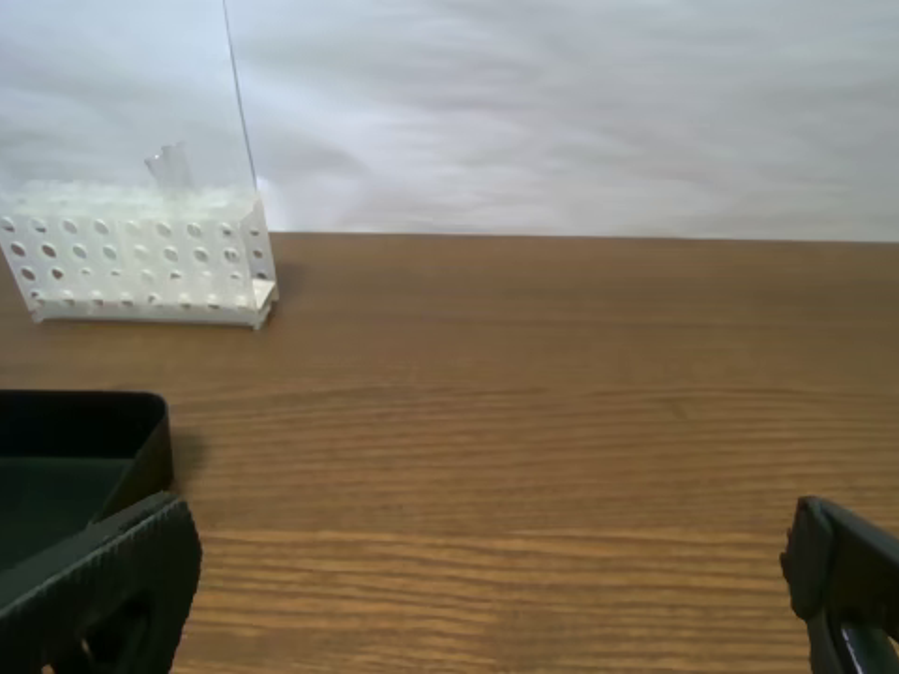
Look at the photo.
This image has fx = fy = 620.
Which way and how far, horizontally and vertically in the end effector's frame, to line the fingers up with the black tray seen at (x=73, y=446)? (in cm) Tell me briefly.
Go 23.5 cm to the left and 13.7 cm down.
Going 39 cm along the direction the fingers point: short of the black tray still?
No
